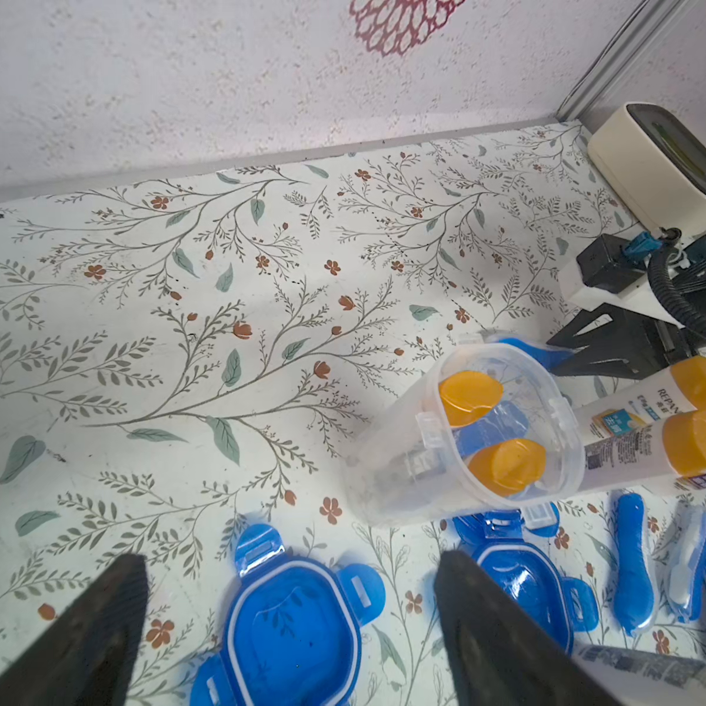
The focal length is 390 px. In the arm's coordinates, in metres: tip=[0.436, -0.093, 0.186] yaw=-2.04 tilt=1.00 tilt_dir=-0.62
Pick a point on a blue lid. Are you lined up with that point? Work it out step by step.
Blue lid: at (288, 658)
Where the gripper would land if lowered straight down: (236, 582)
Offset right in the picture: about 0.034 m
Offset up in the picture: about -0.038 m
Picture right, in the arm's axes = (cos(yaw), sin(yaw)) = (cos(-2.04), sin(-2.04)) = (-0.452, -0.892)
Picture up, in the arm's axes = (-sin(yaw), cos(yaw)) = (0.892, -0.452)
Move = offset right * picture right + offset up * picture up = 0.034 * (-0.452, -0.892) + (-0.038) * (0.892, -0.452) = (-0.049, -0.013) m
New position = tip + move = (0.436, -0.093) + (-0.049, -0.013) = (0.387, -0.106) m
Distance to move = sqrt((-0.049)^2 + (-0.013)^2) = 0.051 m
Lined up (within 0.02 m)? 0.051 >= 0.02, so no
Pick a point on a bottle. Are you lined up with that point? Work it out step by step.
Bottle: at (676, 447)
Where the gripper would land if lowered straight down: (236, 582)
Offset right in the picture: about 0.268 m
Offset up in the picture: about 0.071 m
Picture right, in the arm's axes = (cos(yaw), sin(yaw)) = (cos(-2.04), sin(-2.04)) = (-0.452, -0.892)
Picture up, in the arm's axes = (-sin(yaw), cos(yaw)) = (0.892, -0.452)
Move = offset right * picture right + offset up * picture up = 0.268 * (-0.452, -0.892) + 0.071 * (0.892, -0.452) = (-0.058, -0.271) m
New position = tip + move = (0.436, -0.093) + (-0.058, -0.271) = (0.378, -0.364) m
Distance to move = sqrt((-0.058)^2 + (-0.271)^2) = 0.277 m
Lined up (within 0.02 m)? 0.277 >= 0.02, so no
